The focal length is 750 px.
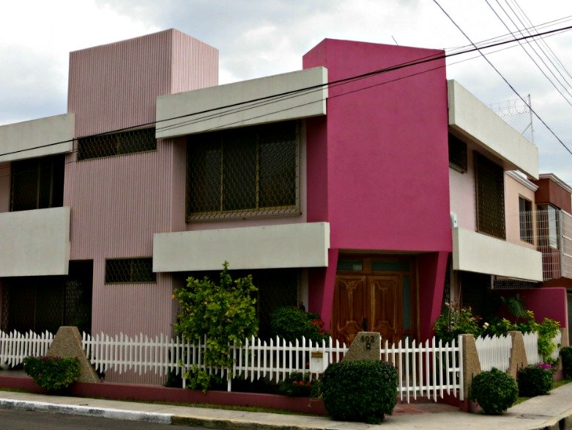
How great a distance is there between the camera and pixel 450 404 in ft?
44.5

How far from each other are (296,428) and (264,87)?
646 centimetres

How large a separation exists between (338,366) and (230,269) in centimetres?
334

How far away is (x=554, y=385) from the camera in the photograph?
17.5 meters

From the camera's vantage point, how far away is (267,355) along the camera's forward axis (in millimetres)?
13908

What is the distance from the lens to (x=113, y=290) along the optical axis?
1602 centimetres

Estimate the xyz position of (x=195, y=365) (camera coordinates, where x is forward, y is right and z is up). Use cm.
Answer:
(1392, -170, -279)

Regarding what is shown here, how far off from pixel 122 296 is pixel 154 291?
0.86m

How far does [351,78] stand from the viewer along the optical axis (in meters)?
14.1

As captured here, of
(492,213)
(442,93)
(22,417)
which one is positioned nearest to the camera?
(22,417)

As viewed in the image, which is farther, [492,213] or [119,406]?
[492,213]

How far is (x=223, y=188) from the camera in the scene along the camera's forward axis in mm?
15241

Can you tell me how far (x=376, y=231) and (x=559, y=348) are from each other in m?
7.72

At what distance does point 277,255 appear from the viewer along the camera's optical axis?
13918 mm

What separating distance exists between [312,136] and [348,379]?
186 inches

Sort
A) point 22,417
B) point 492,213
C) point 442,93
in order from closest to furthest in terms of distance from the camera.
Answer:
point 22,417
point 442,93
point 492,213

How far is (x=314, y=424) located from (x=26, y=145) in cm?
1058

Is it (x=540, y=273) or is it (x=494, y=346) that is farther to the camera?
(x=540, y=273)

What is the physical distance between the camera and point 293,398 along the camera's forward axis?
12.9 meters

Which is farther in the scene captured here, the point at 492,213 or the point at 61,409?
the point at 492,213

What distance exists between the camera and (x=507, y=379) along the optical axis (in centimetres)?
1280

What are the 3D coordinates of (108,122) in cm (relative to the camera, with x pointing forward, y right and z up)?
(1670, -401, 209)

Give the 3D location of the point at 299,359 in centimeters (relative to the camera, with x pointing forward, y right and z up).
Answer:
(1360, 24, -261)
